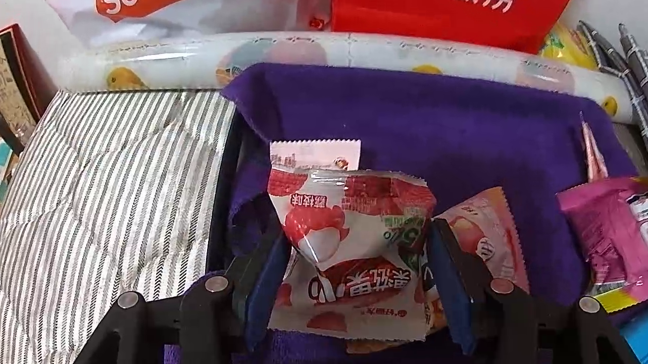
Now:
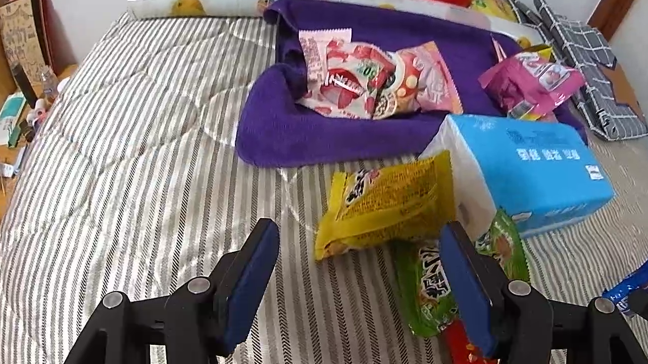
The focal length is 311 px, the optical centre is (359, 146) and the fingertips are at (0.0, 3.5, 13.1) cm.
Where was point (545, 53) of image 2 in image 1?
out of view
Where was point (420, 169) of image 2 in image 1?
out of view
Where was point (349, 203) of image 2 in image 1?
out of view
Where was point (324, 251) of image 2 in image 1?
out of view
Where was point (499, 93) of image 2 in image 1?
[589, 245]
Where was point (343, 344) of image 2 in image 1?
out of view
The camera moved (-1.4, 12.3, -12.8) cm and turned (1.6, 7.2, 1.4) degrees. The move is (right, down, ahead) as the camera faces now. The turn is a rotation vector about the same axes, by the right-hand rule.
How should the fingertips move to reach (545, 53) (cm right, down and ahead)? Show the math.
In image 1: out of view, so can't triangulate
Depth ≈ 26.7 cm
Right of the camera ≈ 19.1 cm
Down from the camera ≈ -9.5 cm
From the fingertips = (right, down, depth) - fingertips = (19.1, -9.5, 26.7) - (0.0, 3.5, 13.1) = (19.1, -13.0, 13.6) cm
Between the fingers? no
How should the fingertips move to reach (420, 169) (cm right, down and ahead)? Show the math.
In image 1: out of view, so can't triangulate
Depth ≈ 16.2 cm
Right of the camera ≈ 3.3 cm
Down from the camera ≈ 1.3 cm
From the fingertips = (right, down, depth) - fingertips = (3.3, 1.3, 16.2) - (0.0, 3.5, 13.1) = (3.3, -2.2, 3.1) cm
Between the fingers? no
